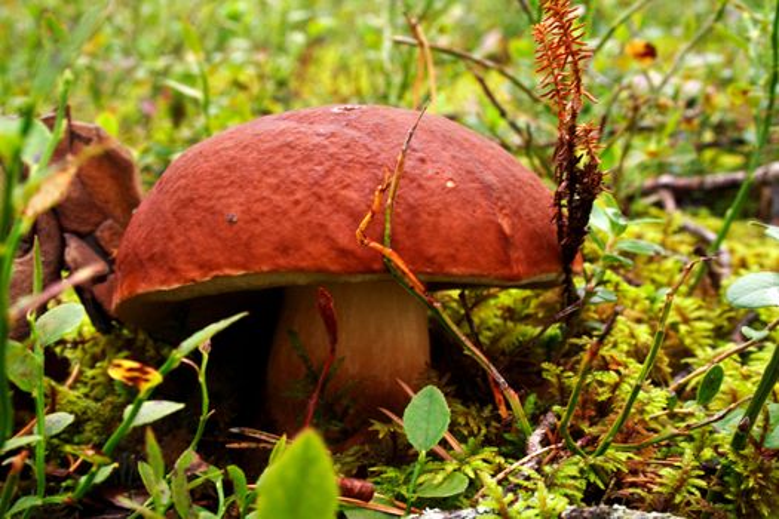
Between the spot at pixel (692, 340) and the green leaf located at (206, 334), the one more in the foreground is the green leaf located at (206, 334).
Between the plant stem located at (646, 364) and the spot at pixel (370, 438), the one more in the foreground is the plant stem located at (646, 364).
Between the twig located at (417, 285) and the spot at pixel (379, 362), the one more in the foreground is the twig located at (417, 285).
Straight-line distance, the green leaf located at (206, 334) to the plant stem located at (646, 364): 11.1 cm.
